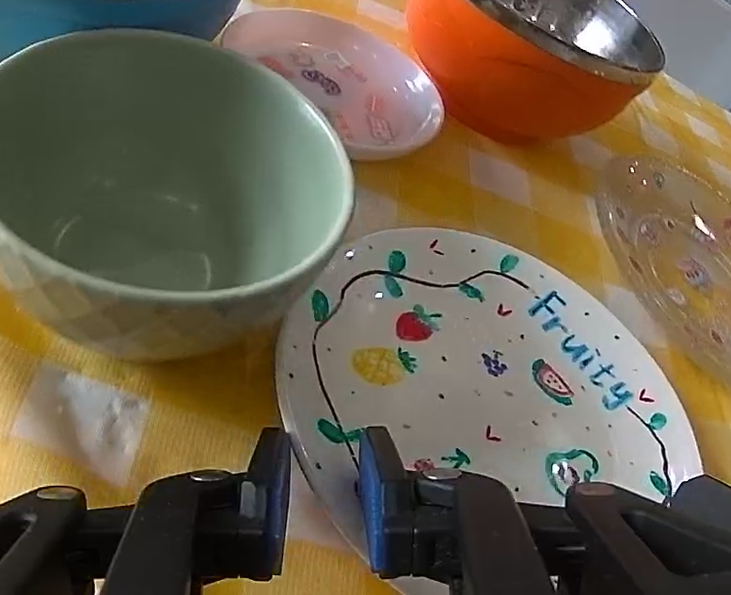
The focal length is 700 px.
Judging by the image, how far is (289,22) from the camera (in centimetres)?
29.2

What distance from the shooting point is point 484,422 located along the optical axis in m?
0.198

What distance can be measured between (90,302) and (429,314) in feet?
0.385

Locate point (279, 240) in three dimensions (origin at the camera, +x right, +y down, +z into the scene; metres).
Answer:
(-0.022, -0.015, 0.182)

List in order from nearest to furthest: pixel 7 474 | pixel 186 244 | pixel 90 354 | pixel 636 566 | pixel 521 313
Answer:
pixel 636 566, pixel 7 474, pixel 90 354, pixel 186 244, pixel 521 313

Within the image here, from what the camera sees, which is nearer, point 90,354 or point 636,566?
point 636,566

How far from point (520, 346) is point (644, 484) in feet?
0.198

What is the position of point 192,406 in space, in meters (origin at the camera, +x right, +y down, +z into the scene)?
(-0.044, 0.028, 0.174)

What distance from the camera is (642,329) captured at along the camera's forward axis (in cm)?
27.1

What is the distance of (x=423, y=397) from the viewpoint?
0.197 metres

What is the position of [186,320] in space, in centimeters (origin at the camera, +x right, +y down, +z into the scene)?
(-3.5, 0.5, 13.4)

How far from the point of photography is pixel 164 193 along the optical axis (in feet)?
0.632

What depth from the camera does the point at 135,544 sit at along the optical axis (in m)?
0.080

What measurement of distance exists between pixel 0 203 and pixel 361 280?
0.108 metres

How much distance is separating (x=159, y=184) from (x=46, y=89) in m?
0.043

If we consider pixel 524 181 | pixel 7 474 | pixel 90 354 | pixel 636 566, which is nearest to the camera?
pixel 636 566

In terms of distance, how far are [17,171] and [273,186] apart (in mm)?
68

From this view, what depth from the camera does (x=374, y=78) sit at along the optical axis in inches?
11.78

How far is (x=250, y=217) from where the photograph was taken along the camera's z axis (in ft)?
0.628

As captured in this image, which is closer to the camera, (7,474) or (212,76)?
(7,474)

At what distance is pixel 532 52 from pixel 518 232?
0.072m

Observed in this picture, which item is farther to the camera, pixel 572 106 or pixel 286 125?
pixel 572 106

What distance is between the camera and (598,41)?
317 mm
